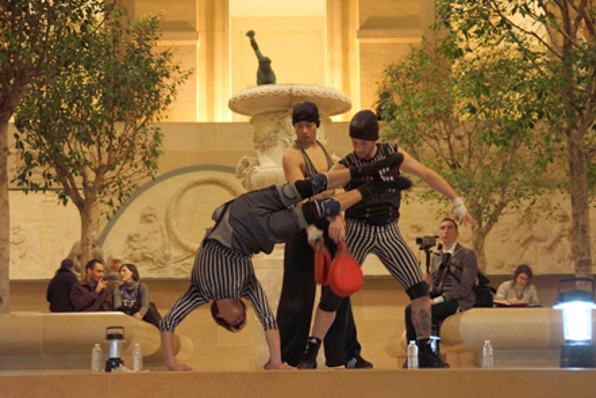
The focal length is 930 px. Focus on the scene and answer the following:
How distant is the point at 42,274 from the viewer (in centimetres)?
1611

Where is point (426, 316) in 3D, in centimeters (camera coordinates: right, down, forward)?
(77, 70, 561)

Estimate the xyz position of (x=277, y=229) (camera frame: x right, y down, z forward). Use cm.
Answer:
(-12, 18, 539)

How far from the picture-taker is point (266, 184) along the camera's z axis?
28.7 ft

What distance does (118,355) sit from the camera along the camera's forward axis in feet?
24.7

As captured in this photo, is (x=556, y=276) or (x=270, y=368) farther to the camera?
(x=556, y=276)

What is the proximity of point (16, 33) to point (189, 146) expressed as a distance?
6.92 m

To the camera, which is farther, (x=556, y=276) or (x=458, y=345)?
(x=556, y=276)

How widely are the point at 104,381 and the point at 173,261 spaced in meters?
11.5

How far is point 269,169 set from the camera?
28.8ft

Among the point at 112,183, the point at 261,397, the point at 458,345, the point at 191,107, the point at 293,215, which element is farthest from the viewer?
the point at 191,107

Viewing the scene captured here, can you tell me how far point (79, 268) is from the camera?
14704 millimetres

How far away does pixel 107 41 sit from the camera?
1322cm

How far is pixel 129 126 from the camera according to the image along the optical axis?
14351mm

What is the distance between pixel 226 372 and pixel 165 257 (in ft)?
38.0

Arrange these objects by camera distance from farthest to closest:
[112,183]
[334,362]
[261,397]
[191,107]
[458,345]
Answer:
1. [191,107]
2. [112,183]
3. [458,345]
4. [334,362]
5. [261,397]

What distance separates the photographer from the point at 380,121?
16.5 m

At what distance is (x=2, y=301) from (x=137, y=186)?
5.62m

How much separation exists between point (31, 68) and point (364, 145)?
560 cm

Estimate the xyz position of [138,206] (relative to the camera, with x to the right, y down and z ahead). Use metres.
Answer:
(-2.78, 0.13, 16.22)

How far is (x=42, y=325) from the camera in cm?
849

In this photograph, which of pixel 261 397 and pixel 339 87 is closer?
pixel 261 397

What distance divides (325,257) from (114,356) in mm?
2562
